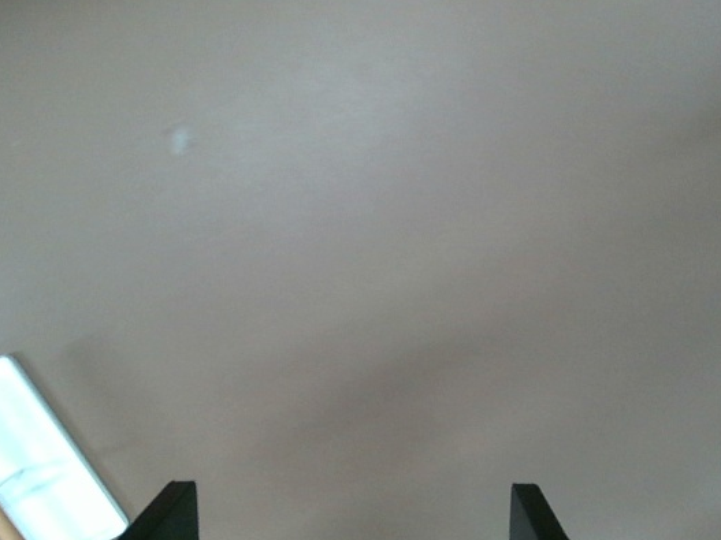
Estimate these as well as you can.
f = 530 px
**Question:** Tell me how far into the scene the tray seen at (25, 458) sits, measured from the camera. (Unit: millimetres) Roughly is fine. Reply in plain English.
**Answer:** The estimated depth of the tray seen at (25, 458) from the camera is 596 mm.

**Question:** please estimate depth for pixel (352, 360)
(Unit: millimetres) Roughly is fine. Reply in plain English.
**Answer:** The distance from the camera to pixel (352, 360) is 580 mm.

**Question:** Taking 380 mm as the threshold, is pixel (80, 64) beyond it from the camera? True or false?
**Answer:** True

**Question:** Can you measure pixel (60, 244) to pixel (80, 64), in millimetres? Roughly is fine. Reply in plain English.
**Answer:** distance from pixel (60, 244) to pixel (80, 64) is roughly 180 mm

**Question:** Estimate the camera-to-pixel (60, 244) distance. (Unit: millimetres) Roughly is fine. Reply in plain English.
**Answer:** Pixel (60, 244) sits 567 mm from the camera.

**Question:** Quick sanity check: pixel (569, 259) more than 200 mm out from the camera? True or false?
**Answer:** True

